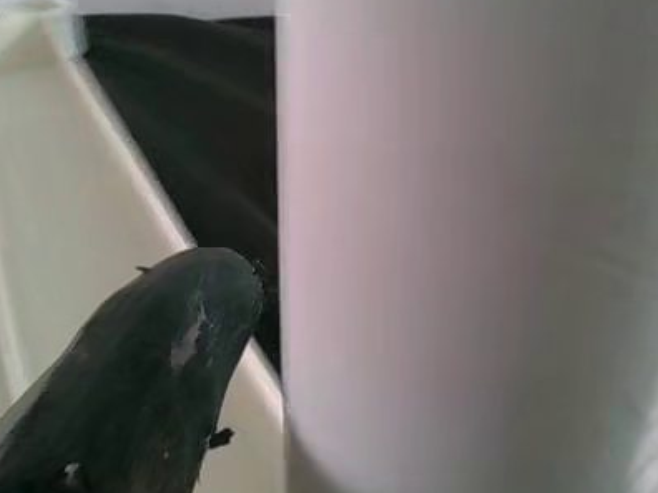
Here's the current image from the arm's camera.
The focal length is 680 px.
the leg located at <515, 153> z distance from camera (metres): 0.056
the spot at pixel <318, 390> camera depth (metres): 0.074
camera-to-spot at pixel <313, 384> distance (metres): 0.075
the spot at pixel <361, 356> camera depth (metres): 0.067
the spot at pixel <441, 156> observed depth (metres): 0.057
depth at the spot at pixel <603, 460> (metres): 0.071
